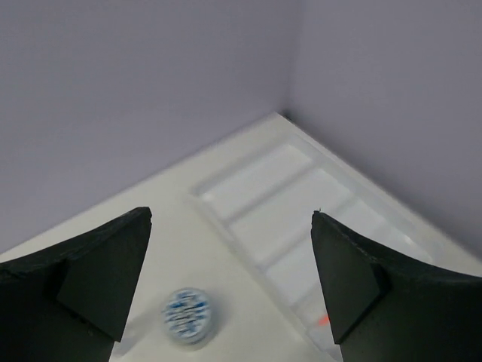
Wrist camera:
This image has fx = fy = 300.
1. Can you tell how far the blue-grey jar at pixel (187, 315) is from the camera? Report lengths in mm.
361 millimeters
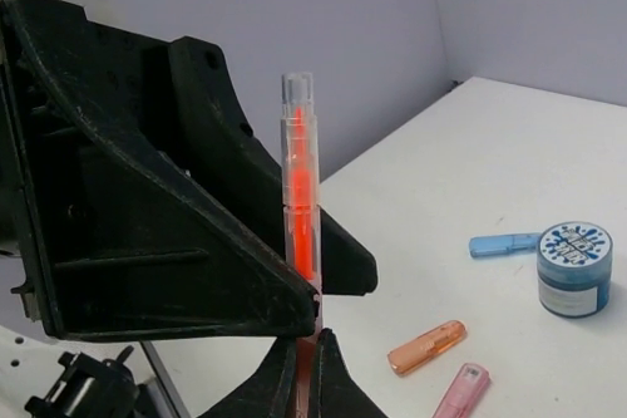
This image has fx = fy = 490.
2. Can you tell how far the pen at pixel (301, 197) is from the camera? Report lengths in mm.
128 millimeters
